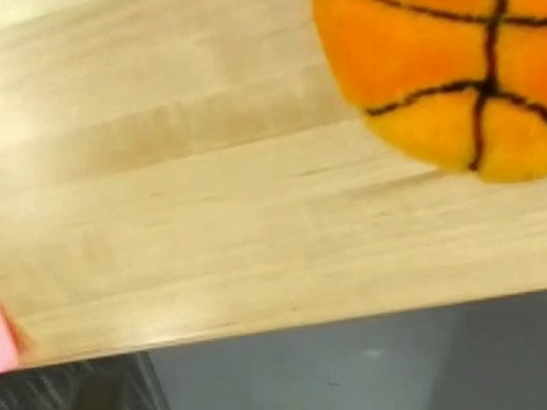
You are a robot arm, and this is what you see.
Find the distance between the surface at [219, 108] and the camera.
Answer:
43.7 cm
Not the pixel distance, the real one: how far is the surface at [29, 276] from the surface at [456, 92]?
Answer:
27.0 cm
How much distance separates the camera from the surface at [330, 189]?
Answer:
44.1 cm
